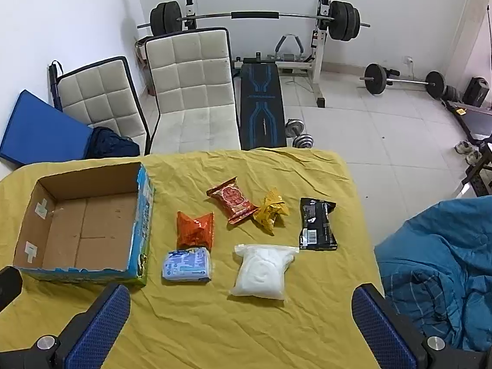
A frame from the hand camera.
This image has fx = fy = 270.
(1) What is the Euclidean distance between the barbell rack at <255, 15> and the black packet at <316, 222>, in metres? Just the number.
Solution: 1.682
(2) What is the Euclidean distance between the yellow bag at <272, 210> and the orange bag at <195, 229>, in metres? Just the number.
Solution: 0.171
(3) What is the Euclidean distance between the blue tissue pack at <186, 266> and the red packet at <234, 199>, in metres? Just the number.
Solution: 0.191
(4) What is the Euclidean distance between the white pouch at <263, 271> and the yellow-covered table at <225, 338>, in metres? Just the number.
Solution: 0.156
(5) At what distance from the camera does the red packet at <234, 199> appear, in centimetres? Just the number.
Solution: 62.4
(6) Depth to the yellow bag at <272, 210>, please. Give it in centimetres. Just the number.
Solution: 58.6
